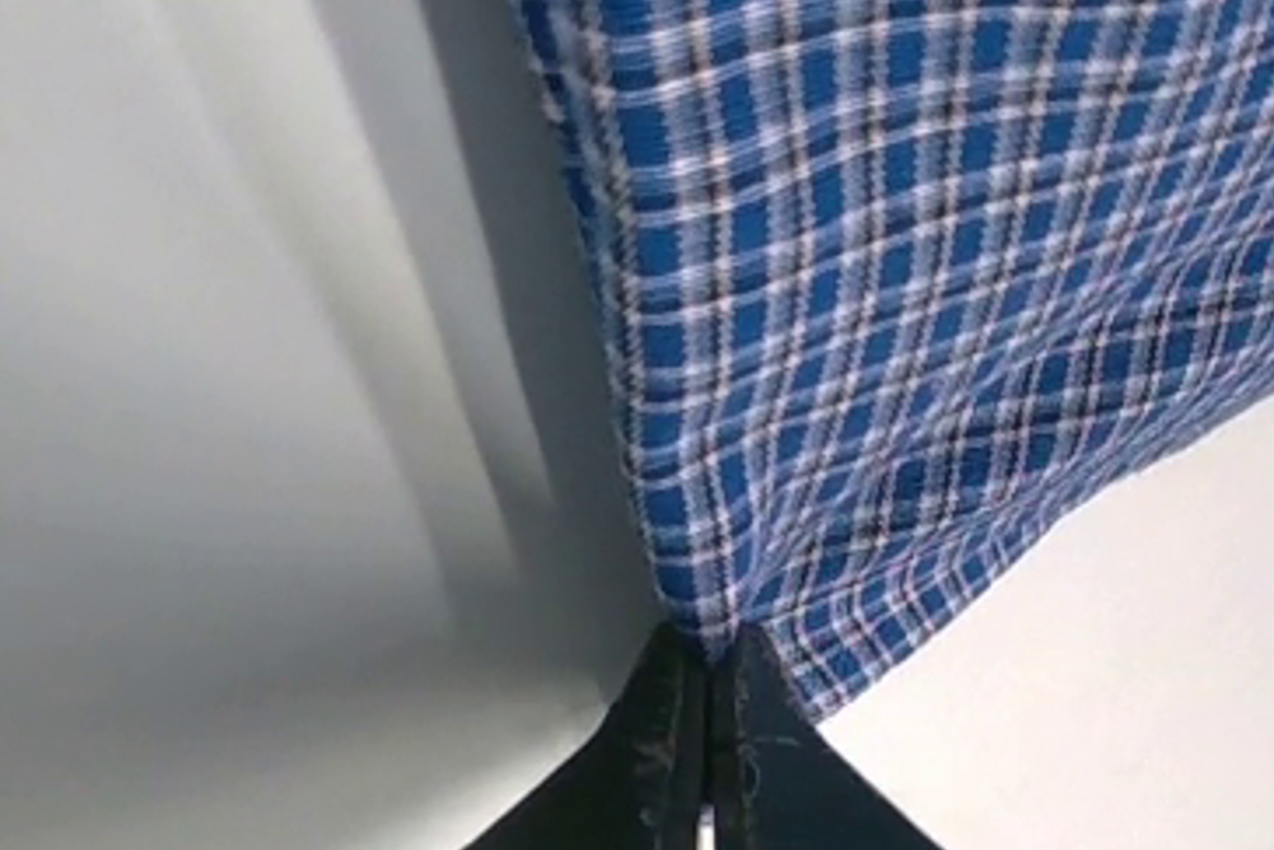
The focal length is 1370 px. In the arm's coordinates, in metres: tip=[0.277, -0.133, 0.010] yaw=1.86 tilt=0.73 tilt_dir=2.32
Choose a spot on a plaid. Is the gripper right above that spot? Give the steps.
Plaid: pixel (1055, 40)
Where the gripper would land: (673, 626)
Offset right in the picture: about 0.028 m
Offset up in the picture: about 0.065 m
Picture right, in the arm's axes = (cos(yaw), sin(yaw)) = (cos(1.86), sin(1.86)) = (-0.285, 0.958)
Picture up, in the arm's axes = (-sin(yaw), cos(yaw)) = (-0.958, -0.285)
Move = offset right * picture right + offset up * picture up = 0.028 * (-0.285, 0.958) + 0.065 * (-0.958, -0.285) = (-0.070, 0.008) m
Target = tip + move = (0.277, -0.133) + (-0.070, 0.008) = (0.207, -0.125) m
Length of the move = sqrt((-0.070)^2 + 0.008^2) = 0.070 m
Lined up (within 0.02 m)? 0.070 >= 0.02, so no
